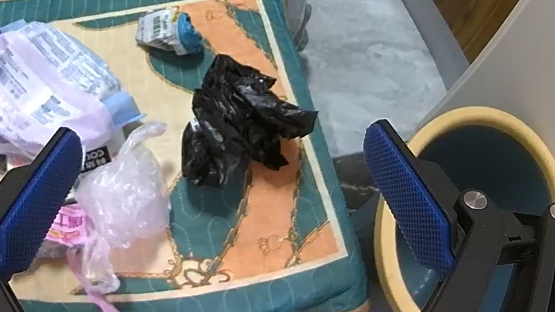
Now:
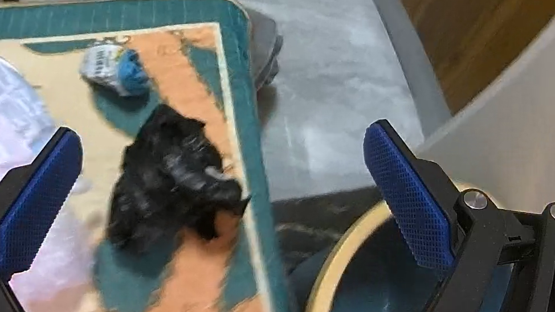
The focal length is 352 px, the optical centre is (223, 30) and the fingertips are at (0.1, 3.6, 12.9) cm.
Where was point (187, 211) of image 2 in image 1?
[256, 144]
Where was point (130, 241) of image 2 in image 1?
[206, 178]
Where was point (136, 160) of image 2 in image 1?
[207, 99]
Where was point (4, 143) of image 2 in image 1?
[73, 103]
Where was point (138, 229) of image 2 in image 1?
[212, 165]
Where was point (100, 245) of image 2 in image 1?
[173, 192]
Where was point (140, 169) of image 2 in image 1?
[211, 106]
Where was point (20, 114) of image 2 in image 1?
[86, 76]
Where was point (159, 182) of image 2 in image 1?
[230, 116]
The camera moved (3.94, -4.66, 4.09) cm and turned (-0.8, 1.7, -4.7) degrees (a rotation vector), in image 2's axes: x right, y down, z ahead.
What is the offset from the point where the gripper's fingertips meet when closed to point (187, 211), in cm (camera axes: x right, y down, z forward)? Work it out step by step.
Match in image 1: (256, 144)
Lens distortion: too large to triangulate
Depth ~ 23.2 cm
Right of the camera ~ -2.6 cm
Down from the camera ~ 13.3 cm
From the fingertips = (right, down, depth) - fingertips = (-2.6, 13.3, 23.2) - (0.1, 3.6, 12.9) = (-2.7, 9.7, 10.3) cm
Between the fingers? no
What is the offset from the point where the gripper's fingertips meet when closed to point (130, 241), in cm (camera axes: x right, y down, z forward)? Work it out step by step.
Match in image 1: (206, 178)
Lens distortion: too large to triangulate
Depth ~ 23.0 cm
Right of the camera ~ -7.3 cm
Down from the camera ~ 16.4 cm
From the fingertips = (right, down, depth) - fingertips = (-7.3, 16.4, 23.0) - (0.1, 3.6, 12.9) = (-7.4, 12.8, 10.1) cm
Between the fingers? no
